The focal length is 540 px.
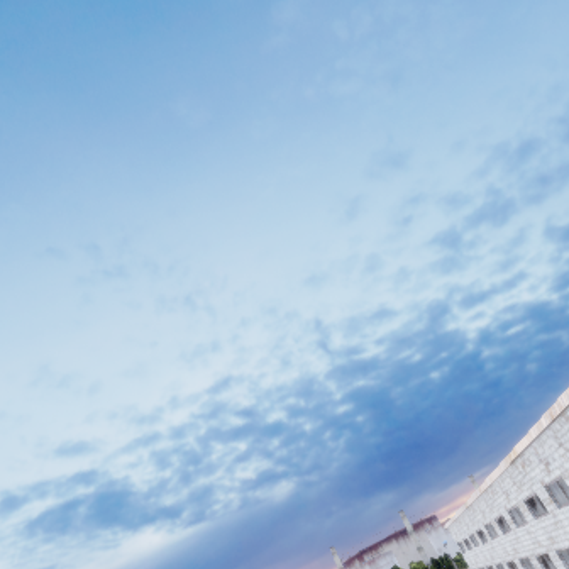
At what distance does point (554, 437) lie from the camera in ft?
69.7

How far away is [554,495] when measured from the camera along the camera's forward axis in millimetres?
24593

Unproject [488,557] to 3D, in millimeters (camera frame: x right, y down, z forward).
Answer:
(16315, 21702, 44266)

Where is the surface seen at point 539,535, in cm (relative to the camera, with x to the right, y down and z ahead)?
(1330, 1302, 2884)

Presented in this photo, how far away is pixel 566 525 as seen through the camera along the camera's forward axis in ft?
80.1

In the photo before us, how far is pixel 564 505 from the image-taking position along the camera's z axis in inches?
935

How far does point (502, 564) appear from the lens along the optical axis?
43583mm

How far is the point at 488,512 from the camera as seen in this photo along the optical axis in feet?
122

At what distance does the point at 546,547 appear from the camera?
28.7 meters

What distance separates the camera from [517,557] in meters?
35.4

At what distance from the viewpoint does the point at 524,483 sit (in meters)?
27.3
